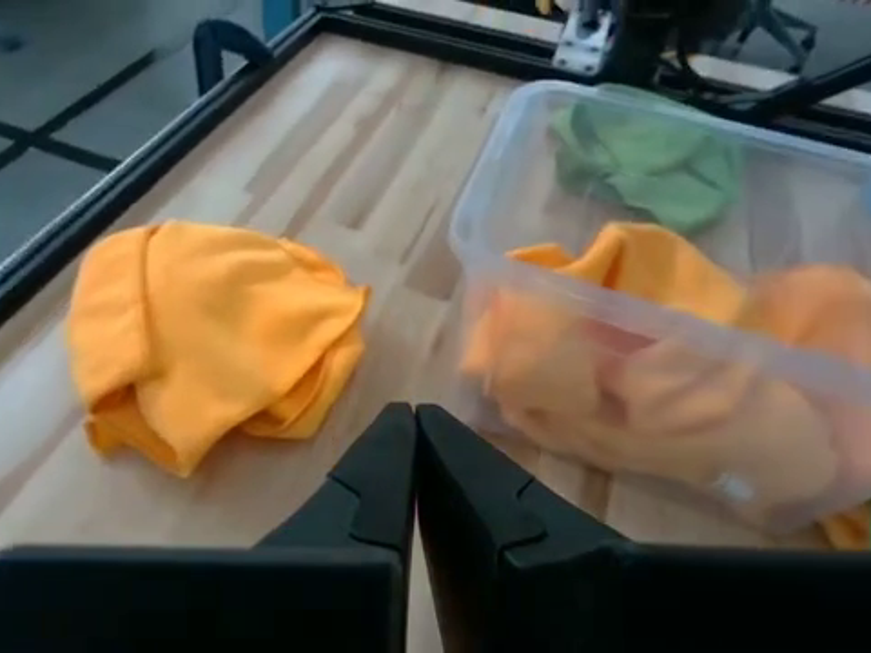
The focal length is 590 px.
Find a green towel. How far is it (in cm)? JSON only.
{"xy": [645, 160], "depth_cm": 36.7}
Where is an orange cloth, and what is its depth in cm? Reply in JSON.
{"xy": [213, 332], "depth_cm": 35.6}
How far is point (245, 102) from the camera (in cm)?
61.1
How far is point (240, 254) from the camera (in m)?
0.42
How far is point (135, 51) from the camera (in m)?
2.51
